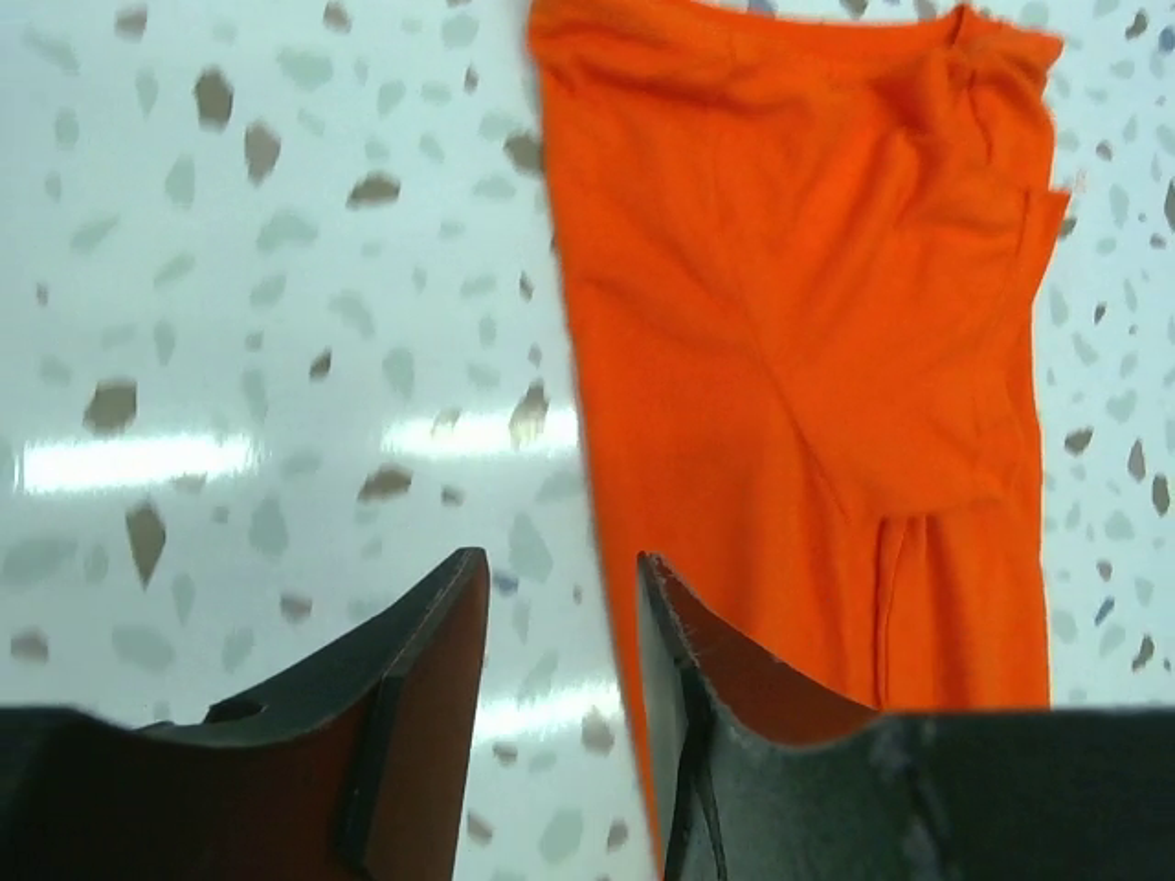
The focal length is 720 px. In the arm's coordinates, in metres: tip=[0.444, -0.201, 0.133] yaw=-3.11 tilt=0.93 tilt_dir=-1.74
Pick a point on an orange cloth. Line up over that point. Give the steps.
Orange cloth: pixel (810, 215)
Going straight down, the gripper lands at: (486, 530)
Offset right in the image ≈ 0.133 m
Offset up in the image ≈ 0.132 m
Image right, in the arm's axes = (cos(yaw), sin(yaw)) = (cos(-3.11), sin(-3.11)) = (-1.000, -0.032)
Image up, in the arm's axes = (-sin(yaw), cos(yaw)) = (0.032, -1.000)
Move = offset right * image right + offset up * image up = 0.133 * (-1.000, -0.032) + 0.132 * (0.032, -1.000) = (-0.129, -0.136) m
Goal = tip + move = (0.444, -0.201) + (-0.129, -0.136) = (0.315, -0.337) m
Length of the move = sqrt((-0.129)^2 + (-0.136)^2) = 0.187 m
Lined up before moving (within 0.02 m)? 0.187 >= 0.02, so no
